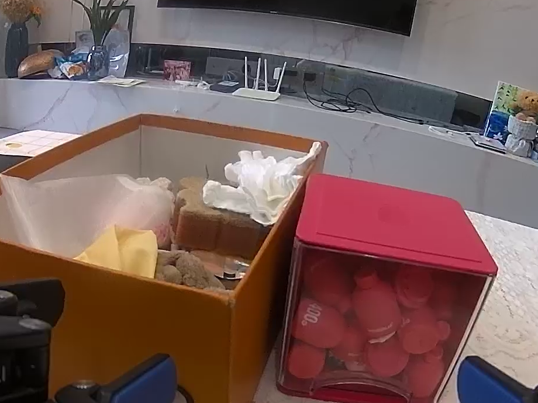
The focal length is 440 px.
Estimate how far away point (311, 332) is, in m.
0.259
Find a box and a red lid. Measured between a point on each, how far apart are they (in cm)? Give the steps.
Box: pixel (391, 273), depth ≈ 23.9 cm
Red lid: pixel (346, 215), depth ≈ 26.2 cm
Offset in the image plane ≈ 4.1 cm
Depth offset = 26.2 − 23.9 = 2.3 cm
Total distance = √(offset in the image plane² + depth offset²) = √(4.1² + 2.3²) = 4.7 cm
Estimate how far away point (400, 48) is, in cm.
176.1
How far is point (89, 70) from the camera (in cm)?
185.2
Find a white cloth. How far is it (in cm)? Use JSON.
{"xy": [265, 181], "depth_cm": 33.8}
